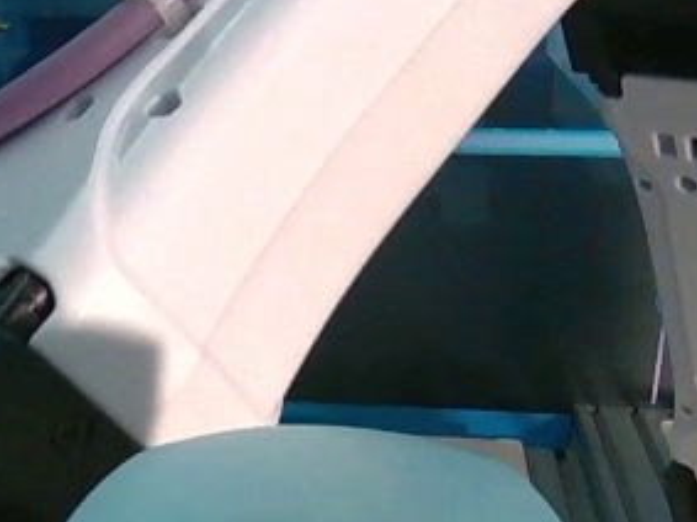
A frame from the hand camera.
Depth-wise, which is further back, pixel (43,136) or pixel (67,471)?
pixel (43,136)
Give me the depth of pixel (141,274). Answer in inches. Number only.
5.4
Could you estimate how far pixel (72,380) is from the camera in inches? Number only.
5.2
Using depth, how far is pixel (141,274) from pixel (321,306) in inches? Number only.
1.5
What's the 3D distance pixel (84,272) to pixel (72,380) in inches? Number only.
0.6
